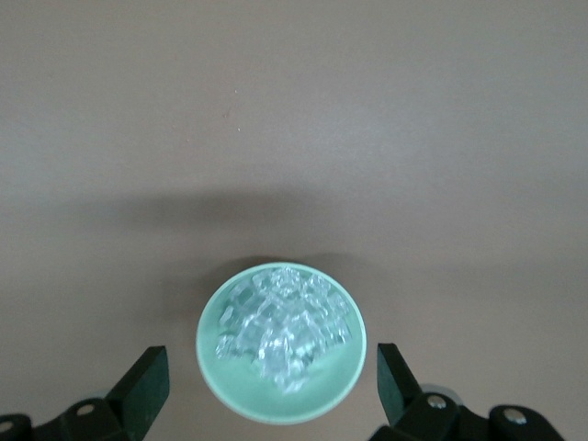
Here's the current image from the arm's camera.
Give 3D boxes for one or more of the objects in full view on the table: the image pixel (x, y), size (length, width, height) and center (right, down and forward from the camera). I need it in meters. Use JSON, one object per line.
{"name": "light green bowl", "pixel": [236, 383], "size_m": [0.134, 0.132, 0.052], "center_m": [-0.010, 0.097, 0.307]}

